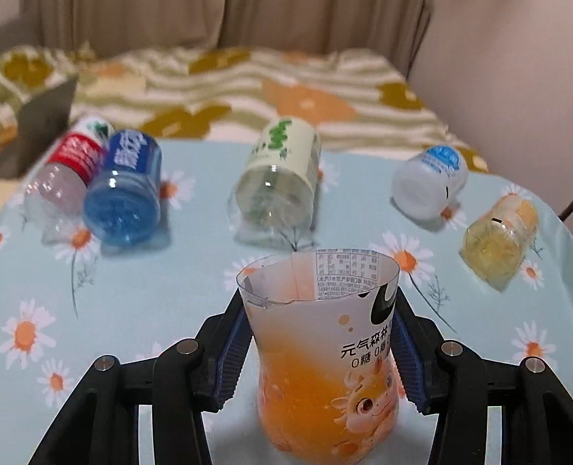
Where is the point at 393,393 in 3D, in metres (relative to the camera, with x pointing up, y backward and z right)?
(-0.062, -0.095, 0.039)

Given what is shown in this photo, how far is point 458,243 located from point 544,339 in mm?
137

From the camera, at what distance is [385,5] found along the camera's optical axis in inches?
42.73

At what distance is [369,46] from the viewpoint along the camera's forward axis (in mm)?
1285

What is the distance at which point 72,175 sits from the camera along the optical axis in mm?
200

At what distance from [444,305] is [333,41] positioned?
1.497 meters

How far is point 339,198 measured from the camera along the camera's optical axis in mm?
283

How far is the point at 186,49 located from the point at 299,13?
1.842 ft

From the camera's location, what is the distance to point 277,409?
0.091 meters

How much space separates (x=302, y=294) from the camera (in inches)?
5.15

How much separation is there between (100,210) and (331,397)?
198 millimetres

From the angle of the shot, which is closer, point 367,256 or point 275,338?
point 275,338

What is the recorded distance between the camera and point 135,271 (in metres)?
0.207

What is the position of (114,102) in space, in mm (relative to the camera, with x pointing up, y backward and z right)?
(397, -757, -561)

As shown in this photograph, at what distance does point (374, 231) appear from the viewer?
258 millimetres

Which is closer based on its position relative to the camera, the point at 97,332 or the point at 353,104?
the point at 97,332

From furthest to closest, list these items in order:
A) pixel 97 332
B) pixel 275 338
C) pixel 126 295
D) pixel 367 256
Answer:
pixel 126 295 > pixel 97 332 > pixel 367 256 > pixel 275 338

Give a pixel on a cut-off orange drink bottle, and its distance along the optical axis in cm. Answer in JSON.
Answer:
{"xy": [328, 364], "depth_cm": 8.1}
